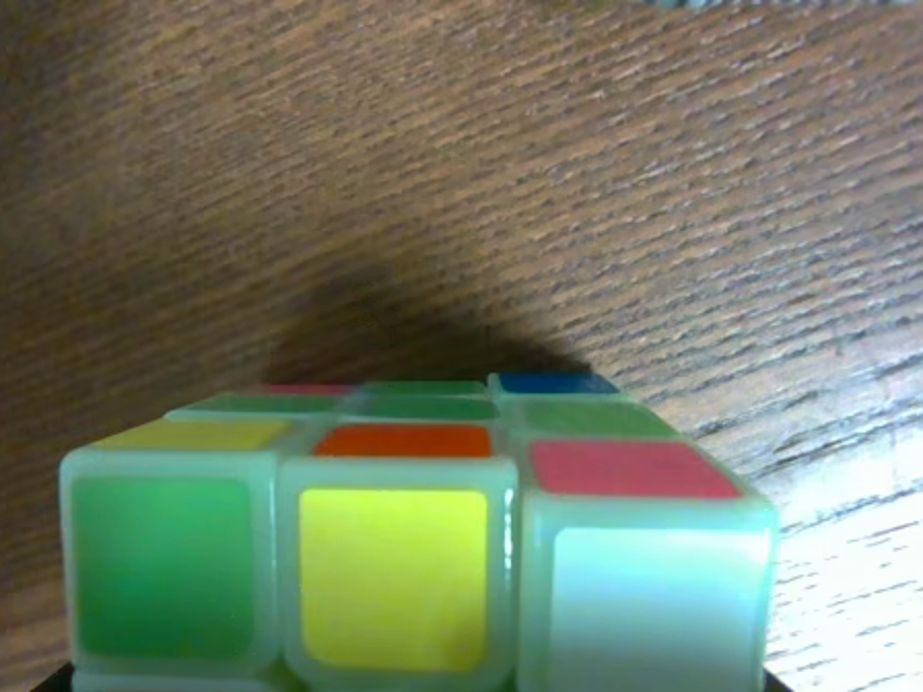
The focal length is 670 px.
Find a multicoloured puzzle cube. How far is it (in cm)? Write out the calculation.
Position in the image: (386, 559)
Edge pixels: (64, 558), (773, 558)
Size in the image = 773 - 64 = 709 px
Real size ≈ 6.0 cm
Depth = focal length * real size / size in the image = 670 * 6.0 / 709 = 5.7 cm
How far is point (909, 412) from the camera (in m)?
0.100
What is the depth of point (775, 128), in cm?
9.6
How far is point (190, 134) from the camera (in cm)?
10.6
